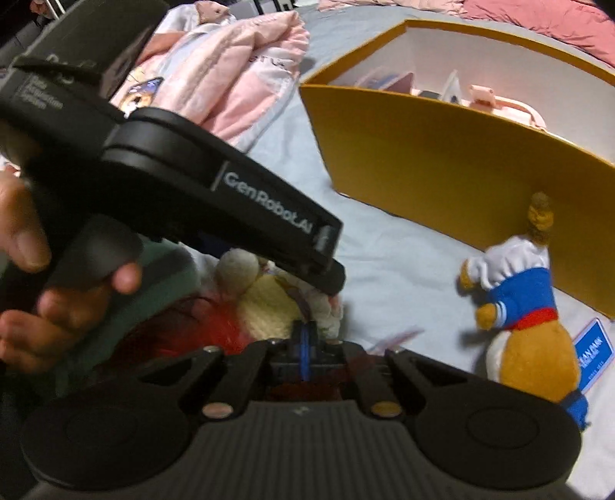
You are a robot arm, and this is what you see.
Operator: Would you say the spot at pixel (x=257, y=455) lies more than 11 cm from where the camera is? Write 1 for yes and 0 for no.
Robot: 0
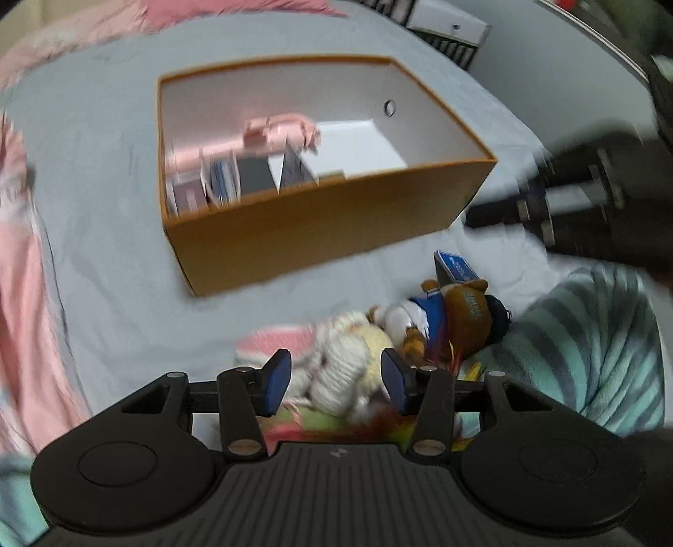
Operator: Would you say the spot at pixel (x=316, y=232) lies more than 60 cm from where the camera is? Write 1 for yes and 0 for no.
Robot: 0
